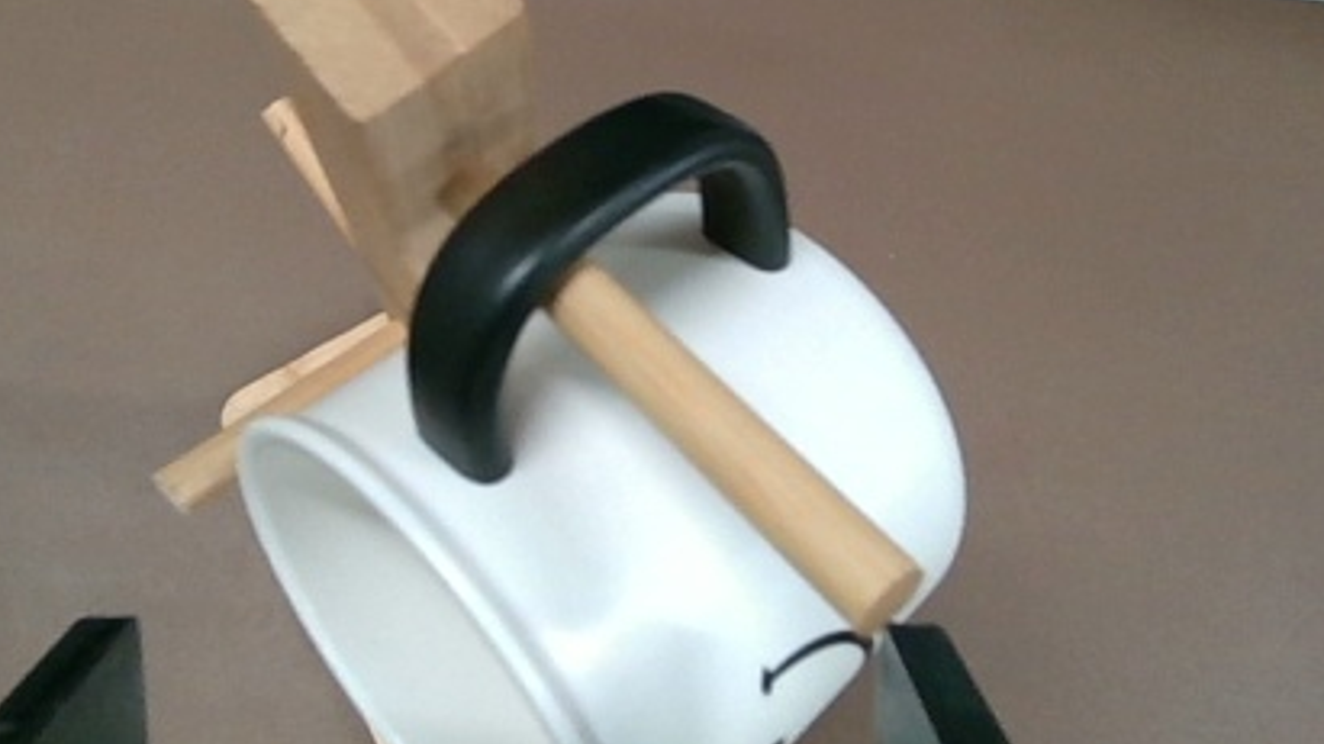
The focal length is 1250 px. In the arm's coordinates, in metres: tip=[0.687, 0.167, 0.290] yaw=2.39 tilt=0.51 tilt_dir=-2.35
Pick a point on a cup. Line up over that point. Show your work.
Cup: pixel (645, 562)
Where the gripper would land: (511, 691)
Error right in the image ≈ 0.018 m
Error up in the image ≈ 0.016 m
Image right, in the arm's axes = (cos(yaw), sin(yaw)) = (cos(2.39), sin(2.39)) = (-0.731, 0.683)
Image up, in the arm's axes = (-sin(yaw), cos(yaw)) = (-0.683, -0.731)
Move = error right × image right + error up × image up = 0.018 × (-0.731, 0.683) + 0.016 × (-0.683, -0.731) = (-0.024, 0.001) m
Target = tip + move = (0.687, 0.167) + (-0.024, 0.001) = (0.663, 0.168) m
Distance to move = √((-0.024)² + 0.001²) = 0.024 m
Lined up already (within 0.02 m)? 0.024 ≥ 0.02, so no
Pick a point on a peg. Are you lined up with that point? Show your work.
Peg: pixel (716, 442)
Where the gripper would land: (511, 691)
Error right in the image ≈ 0.024 m
Error up in the image ≈ 0.023 m
Image right, in the arm's axes = (cos(yaw), sin(yaw)) = (cos(2.39), sin(2.39)) = (-0.731, 0.683)
Image up, in the arm's axes = (-sin(yaw), cos(yaw)) = (-0.683, -0.731)
Move = error right × image right + error up × image up = 0.024 × (-0.731, 0.683) + 0.023 × (-0.683, -0.731) = (-0.033, 0.000) m
Target = tip + move = (0.687, 0.167) + (-0.033, 0.000) = (0.654, 0.167) m
Distance to move = √((-0.033)² + 0.000²) = 0.033 m
Lined up (within 0.02 m)? 0.033 ≥ 0.02, so no
